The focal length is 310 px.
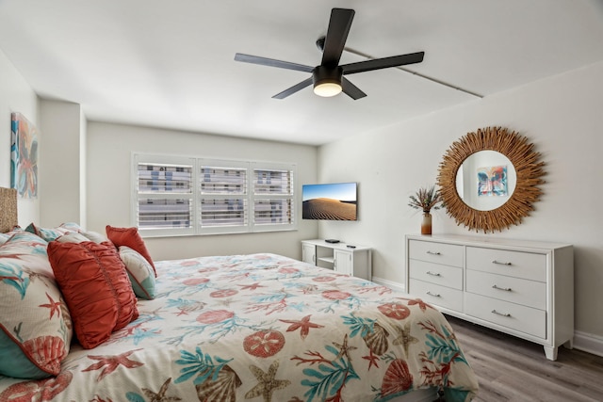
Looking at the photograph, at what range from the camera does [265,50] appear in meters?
2.32

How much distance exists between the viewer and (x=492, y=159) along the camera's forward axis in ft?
10.7

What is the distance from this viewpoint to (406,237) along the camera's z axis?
3.58 metres

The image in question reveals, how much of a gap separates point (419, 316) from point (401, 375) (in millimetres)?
327

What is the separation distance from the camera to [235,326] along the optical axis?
148 centimetres

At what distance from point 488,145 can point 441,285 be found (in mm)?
1559

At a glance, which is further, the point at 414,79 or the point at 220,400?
the point at 414,79

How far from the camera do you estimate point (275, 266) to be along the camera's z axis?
2.84 m

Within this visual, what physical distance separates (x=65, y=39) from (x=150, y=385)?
234cm

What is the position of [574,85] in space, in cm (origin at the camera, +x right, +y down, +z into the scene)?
(237, -101, 269)

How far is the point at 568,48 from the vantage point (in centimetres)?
232

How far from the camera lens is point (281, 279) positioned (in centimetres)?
240

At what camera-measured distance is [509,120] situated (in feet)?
10.3

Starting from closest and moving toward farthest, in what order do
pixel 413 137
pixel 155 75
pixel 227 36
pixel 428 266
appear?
pixel 227 36, pixel 155 75, pixel 428 266, pixel 413 137

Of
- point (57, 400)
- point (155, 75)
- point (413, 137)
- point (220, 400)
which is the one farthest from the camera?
point (413, 137)

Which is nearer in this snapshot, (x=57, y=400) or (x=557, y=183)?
(x=57, y=400)

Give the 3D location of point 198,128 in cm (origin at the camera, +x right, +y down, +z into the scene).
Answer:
(-151, -106, 454)

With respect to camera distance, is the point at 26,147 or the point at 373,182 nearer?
the point at 26,147

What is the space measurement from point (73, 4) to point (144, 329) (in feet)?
6.14

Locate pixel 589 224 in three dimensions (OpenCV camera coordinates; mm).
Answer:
(2425, 198, 2609)

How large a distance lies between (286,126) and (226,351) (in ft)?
11.9

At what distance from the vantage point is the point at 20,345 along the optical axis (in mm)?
1006

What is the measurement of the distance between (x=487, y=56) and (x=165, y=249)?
175 inches
